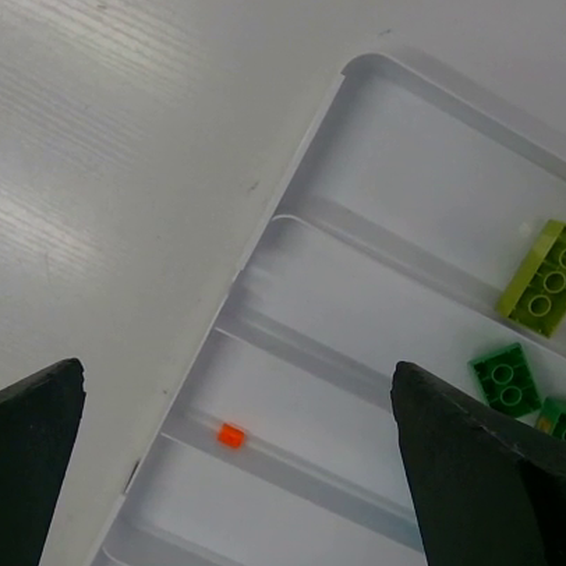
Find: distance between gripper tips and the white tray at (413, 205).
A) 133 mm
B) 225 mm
B

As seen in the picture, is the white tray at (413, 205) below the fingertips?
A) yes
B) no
B

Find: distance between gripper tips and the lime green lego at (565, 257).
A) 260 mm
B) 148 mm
A

